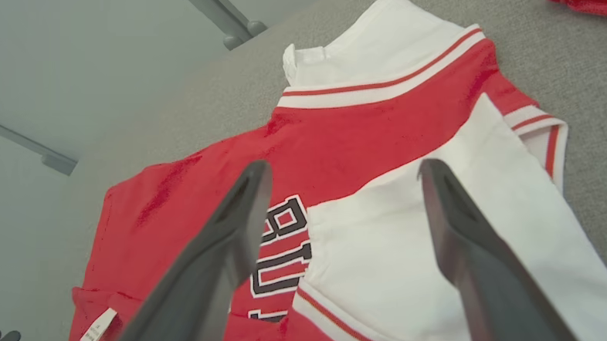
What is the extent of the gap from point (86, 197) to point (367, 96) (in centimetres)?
48.5

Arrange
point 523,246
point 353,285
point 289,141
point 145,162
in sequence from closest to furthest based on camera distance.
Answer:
point 523,246, point 353,285, point 289,141, point 145,162

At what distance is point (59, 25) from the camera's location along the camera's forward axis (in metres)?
0.839

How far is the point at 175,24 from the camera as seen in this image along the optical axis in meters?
0.803

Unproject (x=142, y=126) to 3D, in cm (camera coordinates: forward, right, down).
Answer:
(53.7, -22.1, -6.2)

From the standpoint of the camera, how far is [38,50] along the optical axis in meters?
0.911

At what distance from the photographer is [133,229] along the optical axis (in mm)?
366

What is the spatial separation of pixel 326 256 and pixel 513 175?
4.00 inches

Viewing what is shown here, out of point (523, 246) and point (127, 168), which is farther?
point (127, 168)

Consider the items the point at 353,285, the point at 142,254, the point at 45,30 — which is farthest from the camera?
the point at 45,30

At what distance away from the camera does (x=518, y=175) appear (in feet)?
0.505

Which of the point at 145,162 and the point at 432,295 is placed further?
the point at 145,162

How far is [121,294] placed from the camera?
0.339m

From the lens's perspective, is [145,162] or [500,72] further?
[145,162]

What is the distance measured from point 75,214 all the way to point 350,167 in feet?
1.638

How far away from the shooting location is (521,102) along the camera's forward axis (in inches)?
7.09

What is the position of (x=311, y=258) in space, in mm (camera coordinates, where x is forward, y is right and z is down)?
(213, 5, 48)

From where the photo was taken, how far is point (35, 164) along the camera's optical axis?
1.335 metres

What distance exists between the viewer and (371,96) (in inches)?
9.65

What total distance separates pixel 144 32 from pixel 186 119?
50.9 centimetres

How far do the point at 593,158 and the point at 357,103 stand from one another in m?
0.136

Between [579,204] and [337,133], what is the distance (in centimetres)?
14.2

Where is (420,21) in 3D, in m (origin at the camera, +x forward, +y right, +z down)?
(0.251, 0.082, -0.104)
